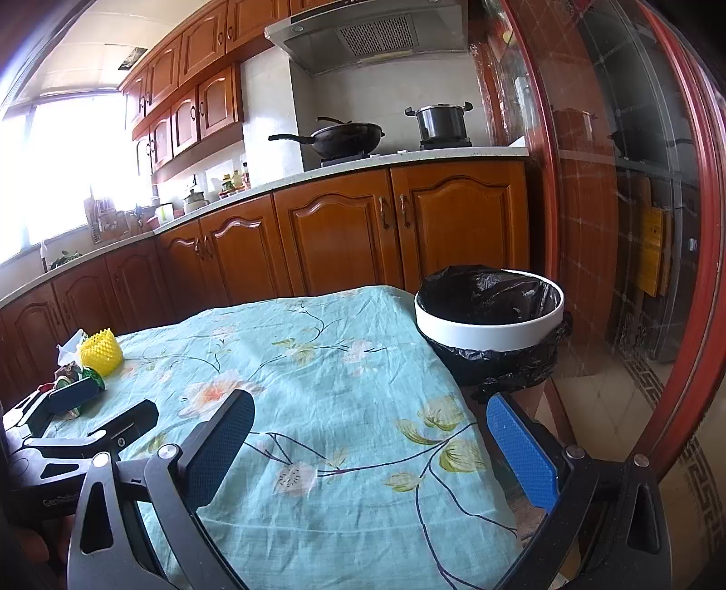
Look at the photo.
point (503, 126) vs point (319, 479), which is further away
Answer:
Point (503, 126).
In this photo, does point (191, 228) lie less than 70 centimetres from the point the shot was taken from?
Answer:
No.
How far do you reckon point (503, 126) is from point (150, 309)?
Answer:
207.3 centimetres.
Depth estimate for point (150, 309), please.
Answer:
121.4 centimetres.
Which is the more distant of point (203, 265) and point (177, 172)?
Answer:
Point (177, 172).
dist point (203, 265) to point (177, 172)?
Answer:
115.5 centimetres.
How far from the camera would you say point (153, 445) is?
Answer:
18.9 centimetres.
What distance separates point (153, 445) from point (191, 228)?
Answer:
126.5 centimetres.
